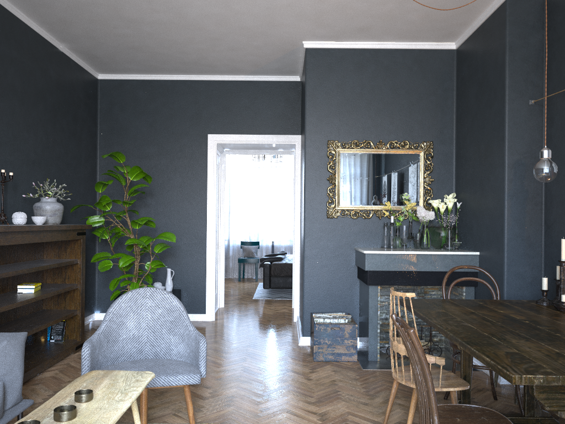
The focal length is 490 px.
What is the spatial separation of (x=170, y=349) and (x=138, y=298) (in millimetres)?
354

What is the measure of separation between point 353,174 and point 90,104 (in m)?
3.25

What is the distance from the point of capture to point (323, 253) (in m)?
4.86

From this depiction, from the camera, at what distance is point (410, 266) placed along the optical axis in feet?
13.9

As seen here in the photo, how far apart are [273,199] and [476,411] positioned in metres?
9.02

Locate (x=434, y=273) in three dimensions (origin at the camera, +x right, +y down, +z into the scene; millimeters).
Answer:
(1326, 464, 4267)

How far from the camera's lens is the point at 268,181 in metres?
10.5

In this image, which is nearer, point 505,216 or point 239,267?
point 505,216

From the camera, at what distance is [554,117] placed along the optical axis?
362 centimetres

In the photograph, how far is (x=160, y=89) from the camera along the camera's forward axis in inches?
237

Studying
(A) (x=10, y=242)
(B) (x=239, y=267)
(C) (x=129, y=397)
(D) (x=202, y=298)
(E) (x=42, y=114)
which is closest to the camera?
(C) (x=129, y=397)

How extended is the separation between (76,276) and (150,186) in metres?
1.72

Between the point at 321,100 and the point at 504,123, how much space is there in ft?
5.81

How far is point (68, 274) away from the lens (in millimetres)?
4606

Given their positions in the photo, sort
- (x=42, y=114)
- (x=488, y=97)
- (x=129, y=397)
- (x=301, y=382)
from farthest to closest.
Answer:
1. (x=42, y=114)
2. (x=488, y=97)
3. (x=301, y=382)
4. (x=129, y=397)

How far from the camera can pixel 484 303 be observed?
3001 mm

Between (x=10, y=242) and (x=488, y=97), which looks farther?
(x=488, y=97)

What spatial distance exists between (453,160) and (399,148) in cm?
55

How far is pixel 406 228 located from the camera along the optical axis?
15.2ft

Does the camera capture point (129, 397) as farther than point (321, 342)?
No

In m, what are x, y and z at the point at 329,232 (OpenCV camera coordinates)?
(0.47, 0.13, 4.86)

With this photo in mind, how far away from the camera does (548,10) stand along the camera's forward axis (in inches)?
147

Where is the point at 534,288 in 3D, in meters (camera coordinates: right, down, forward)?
(1.94, 0.53, 3.75)
